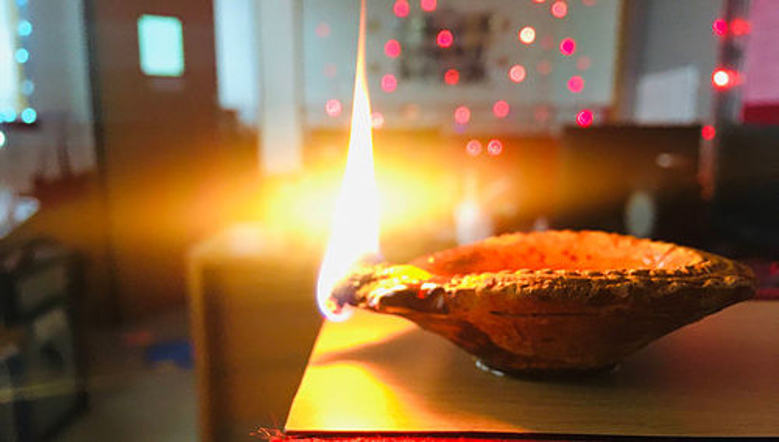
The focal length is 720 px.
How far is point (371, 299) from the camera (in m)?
0.146
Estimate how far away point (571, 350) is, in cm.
14.5
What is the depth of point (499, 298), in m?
0.136
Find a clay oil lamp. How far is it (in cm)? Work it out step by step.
Pixel: (550, 298)
Edges: (335, 301), (753, 291)
Size in the image = sqrt((753 - 335)**2 + (301 - 291)**2) = 418 px
True size ~ 8.3 cm
Distance = focal length * true size / size in the image = 720 * 8.3 / 418 = 14.3 cm
